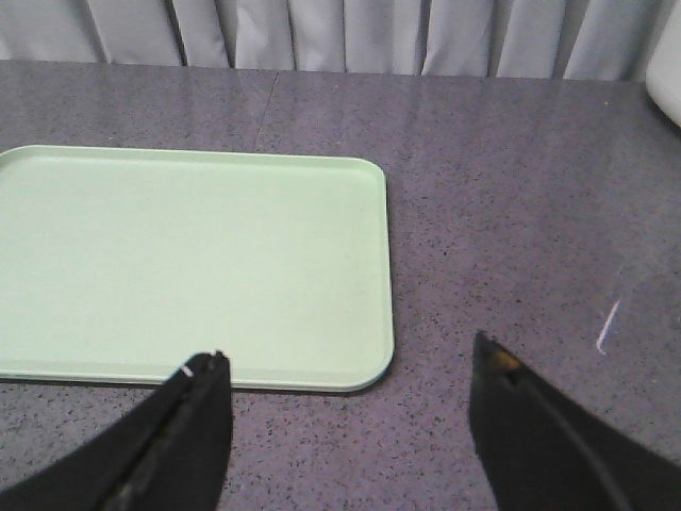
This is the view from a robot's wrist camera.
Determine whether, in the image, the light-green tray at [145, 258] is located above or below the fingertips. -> above
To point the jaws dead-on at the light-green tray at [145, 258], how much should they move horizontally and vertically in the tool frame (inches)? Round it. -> left 6 in and down 3 in
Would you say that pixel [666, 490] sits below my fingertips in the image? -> yes
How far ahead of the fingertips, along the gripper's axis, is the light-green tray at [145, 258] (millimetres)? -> 286 mm
